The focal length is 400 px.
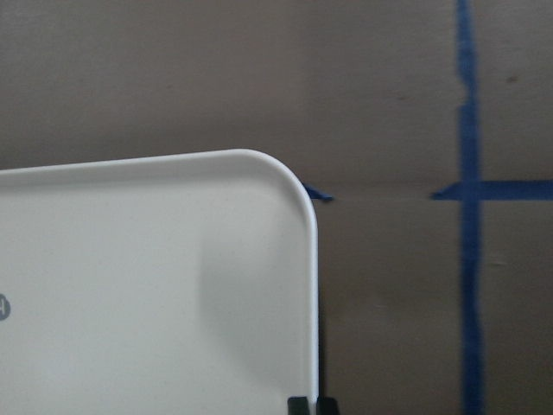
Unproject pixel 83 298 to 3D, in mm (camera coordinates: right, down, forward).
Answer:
(-103, 49, 211)

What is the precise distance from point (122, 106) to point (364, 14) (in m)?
0.18

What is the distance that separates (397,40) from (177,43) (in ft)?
0.50

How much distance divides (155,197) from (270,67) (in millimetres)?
114

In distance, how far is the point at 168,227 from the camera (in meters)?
0.20

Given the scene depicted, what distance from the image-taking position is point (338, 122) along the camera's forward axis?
0.772 feet

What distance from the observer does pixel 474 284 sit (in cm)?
20.2

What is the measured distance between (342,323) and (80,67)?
281 mm

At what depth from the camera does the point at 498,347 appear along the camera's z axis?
0.641 ft

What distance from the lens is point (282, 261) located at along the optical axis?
18.0 centimetres

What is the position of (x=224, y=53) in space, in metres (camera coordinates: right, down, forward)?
(-0.036, -0.103, 0.270)

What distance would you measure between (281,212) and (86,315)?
119 mm

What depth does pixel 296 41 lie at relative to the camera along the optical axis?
0.25 m

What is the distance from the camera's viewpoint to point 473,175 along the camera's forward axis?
0.21m

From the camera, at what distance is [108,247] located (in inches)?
8.27

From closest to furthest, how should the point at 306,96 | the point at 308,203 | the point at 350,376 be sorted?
the point at 308,203 → the point at 350,376 → the point at 306,96

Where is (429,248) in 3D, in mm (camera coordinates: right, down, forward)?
(80, 22, 211)

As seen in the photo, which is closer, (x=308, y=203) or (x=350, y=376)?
(x=308, y=203)

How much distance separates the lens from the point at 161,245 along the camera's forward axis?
20.1 centimetres

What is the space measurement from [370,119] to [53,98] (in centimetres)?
26.3

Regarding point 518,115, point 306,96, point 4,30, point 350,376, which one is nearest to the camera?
point 518,115

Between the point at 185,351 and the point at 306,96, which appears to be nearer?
the point at 185,351

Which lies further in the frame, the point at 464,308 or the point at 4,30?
the point at 4,30
